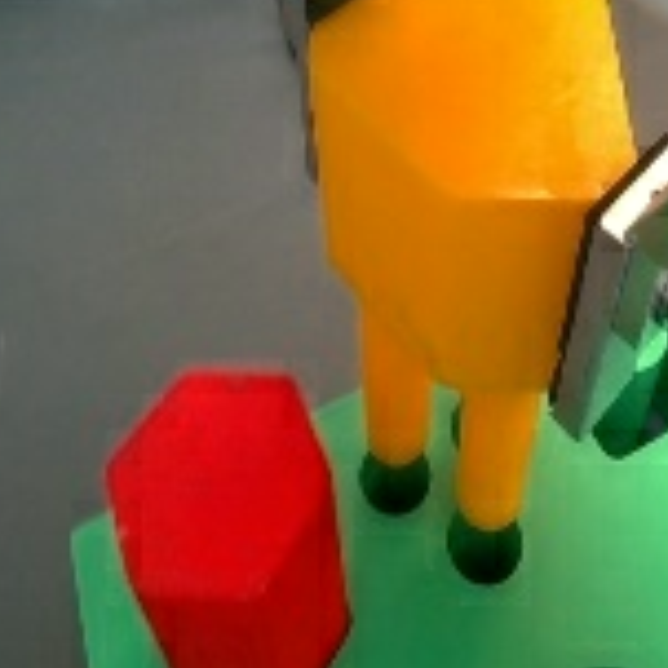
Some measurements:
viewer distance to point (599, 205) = 117mm.
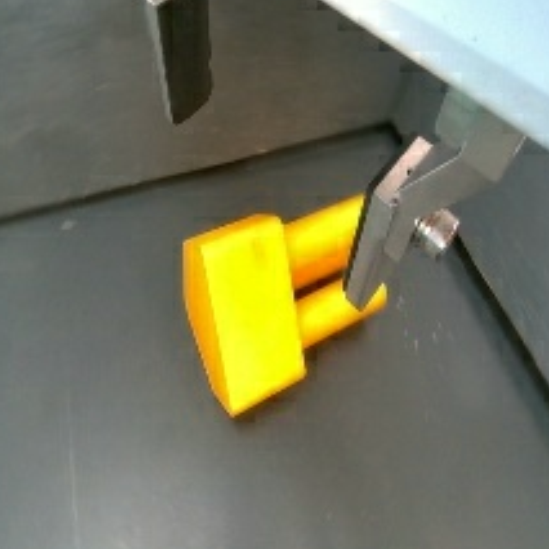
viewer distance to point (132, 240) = 256mm.
